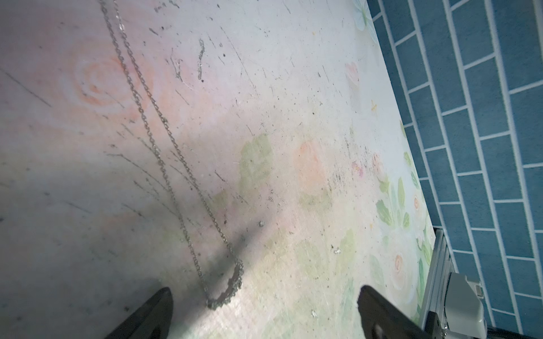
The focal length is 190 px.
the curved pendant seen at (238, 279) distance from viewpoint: 12 cm.
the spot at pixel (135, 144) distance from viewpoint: 10 cm.
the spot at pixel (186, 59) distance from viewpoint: 12 cm.
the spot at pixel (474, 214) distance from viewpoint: 40 cm.
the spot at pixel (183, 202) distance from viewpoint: 11 cm.
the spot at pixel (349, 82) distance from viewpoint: 25 cm.
